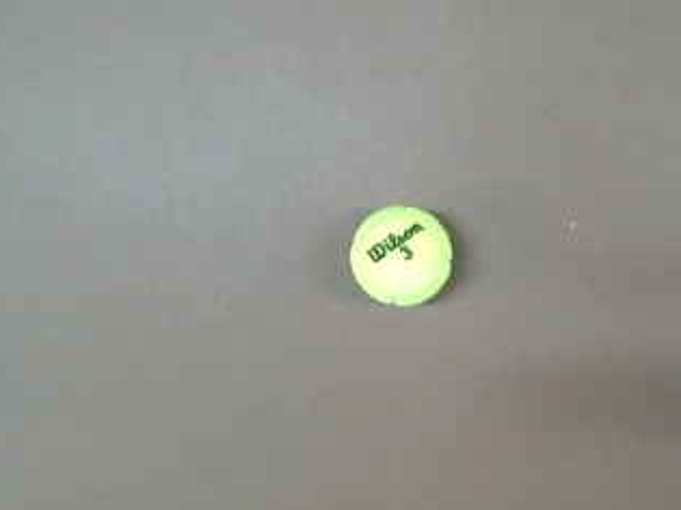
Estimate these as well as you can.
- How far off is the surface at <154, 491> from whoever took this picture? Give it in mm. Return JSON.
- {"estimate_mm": 658}
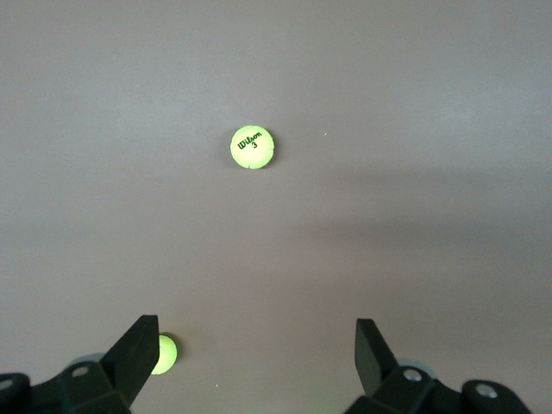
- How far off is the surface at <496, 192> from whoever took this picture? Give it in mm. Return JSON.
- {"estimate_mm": 578}
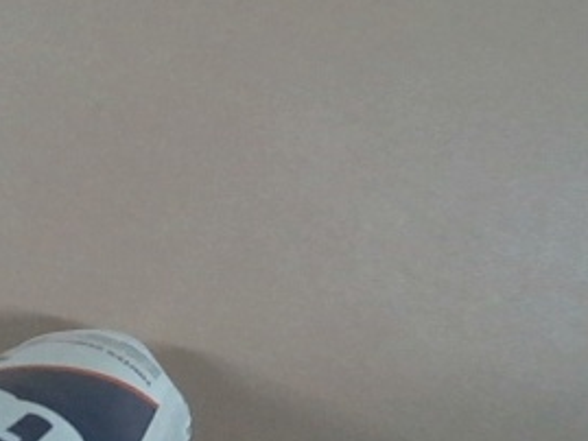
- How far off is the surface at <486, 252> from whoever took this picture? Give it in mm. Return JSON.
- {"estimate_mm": 372}
